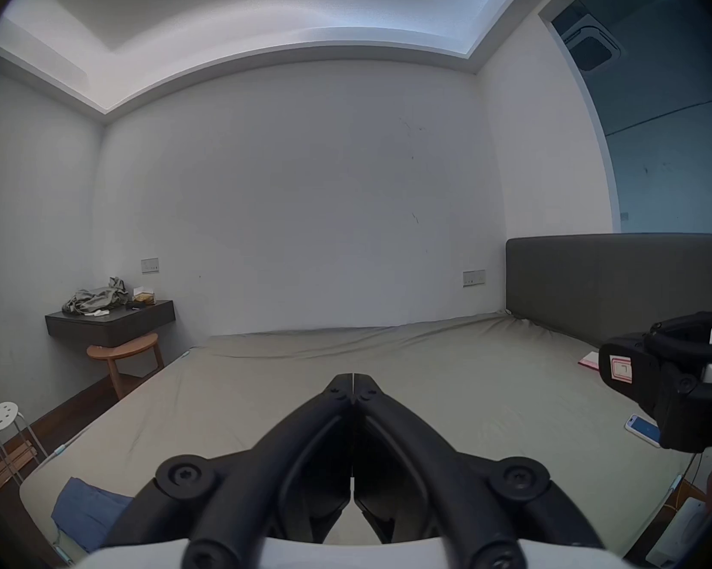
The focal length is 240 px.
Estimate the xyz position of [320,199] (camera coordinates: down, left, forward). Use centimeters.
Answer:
(-49.2, 20.9, 135.3)

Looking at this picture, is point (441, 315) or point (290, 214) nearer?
point (290, 214)

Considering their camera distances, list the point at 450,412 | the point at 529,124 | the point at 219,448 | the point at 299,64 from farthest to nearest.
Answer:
1. the point at 299,64
2. the point at 529,124
3. the point at 450,412
4. the point at 219,448

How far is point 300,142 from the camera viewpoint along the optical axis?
1.297 metres

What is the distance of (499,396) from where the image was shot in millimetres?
643

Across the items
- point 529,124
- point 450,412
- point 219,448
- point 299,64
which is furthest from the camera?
point 299,64

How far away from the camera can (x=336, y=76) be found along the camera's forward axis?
1.247 m

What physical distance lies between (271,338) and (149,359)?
2.649 ft

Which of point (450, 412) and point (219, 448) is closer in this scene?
point (219, 448)

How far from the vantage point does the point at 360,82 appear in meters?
1.265

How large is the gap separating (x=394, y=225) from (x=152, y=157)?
1.817 metres

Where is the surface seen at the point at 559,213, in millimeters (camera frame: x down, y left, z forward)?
(-363, -1094, 969)

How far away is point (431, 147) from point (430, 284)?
886 mm

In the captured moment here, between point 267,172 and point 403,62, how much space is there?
4.250 feet

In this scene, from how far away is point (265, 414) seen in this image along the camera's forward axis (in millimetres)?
651

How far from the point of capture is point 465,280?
4.854ft

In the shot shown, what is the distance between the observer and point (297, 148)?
4.267 ft

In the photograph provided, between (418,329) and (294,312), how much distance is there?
0.735m

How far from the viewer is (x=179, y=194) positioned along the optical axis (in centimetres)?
126.6

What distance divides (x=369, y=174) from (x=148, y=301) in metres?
1.598

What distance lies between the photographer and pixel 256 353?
1.125 meters

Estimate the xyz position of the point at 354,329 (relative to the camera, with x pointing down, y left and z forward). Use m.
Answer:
(0.266, 0.009, 1.430)

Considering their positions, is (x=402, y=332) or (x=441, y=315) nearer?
(x=402, y=332)
